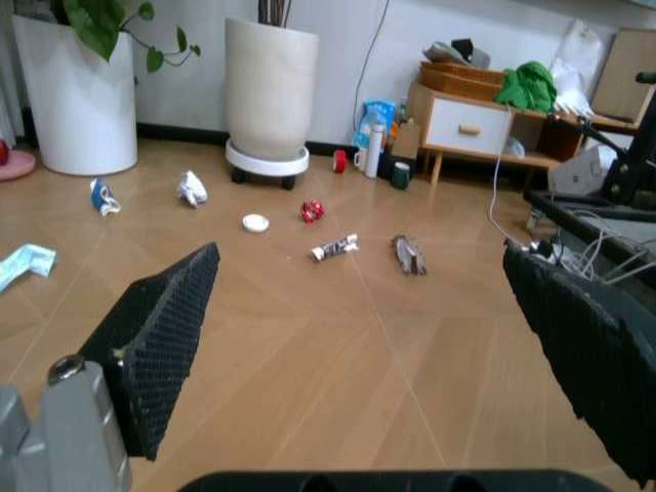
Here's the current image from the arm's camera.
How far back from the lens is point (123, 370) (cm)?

6.2 cm.

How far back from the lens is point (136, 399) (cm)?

6.5 cm.

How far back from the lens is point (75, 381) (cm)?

5.9 cm.

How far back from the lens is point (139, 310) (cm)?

7.5 cm.

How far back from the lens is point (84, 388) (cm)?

5.8 cm.

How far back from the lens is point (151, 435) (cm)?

7.1 cm.

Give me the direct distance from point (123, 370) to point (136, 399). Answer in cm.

0.6 cm.

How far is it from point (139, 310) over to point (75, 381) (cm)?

1.8 cm.

